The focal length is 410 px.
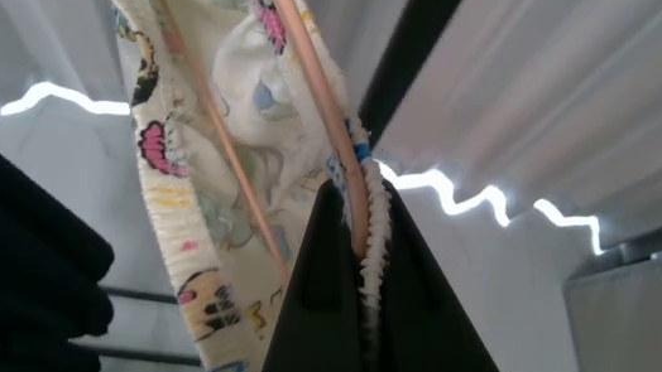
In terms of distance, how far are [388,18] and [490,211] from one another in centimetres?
82.3

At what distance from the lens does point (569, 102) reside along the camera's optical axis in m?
1.028

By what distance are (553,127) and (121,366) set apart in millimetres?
1265

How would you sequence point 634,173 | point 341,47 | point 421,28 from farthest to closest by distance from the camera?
point 634,173 > point 341,47 > point 421,28

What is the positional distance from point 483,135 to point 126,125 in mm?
1068

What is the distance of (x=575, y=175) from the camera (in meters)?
1.275

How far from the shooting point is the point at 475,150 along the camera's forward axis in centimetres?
125.0

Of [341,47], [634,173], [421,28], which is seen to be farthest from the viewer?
[634,173]

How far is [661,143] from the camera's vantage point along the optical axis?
3.564 ft

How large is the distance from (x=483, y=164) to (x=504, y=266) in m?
0.348

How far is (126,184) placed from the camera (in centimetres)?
116.4

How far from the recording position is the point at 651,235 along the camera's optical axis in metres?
1.277

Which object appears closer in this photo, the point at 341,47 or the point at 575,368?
the point at 341,47

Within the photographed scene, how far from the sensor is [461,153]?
1.272m

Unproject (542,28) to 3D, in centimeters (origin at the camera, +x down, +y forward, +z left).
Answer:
(-32.9, 86.4, -44.0)

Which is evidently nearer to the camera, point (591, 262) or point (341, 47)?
point (341, 47)

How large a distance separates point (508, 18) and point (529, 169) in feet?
1.890

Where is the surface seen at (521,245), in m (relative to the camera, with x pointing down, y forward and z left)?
(0.203, 1.408, -0.648)

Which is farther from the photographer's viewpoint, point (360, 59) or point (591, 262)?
point (591, 262)

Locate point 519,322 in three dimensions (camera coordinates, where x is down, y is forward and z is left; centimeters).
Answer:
(42.1, 126.5, -58.2)

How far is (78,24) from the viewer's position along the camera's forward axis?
3.189ft

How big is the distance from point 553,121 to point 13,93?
1.530m

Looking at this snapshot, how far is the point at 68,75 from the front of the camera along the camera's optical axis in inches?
45.24
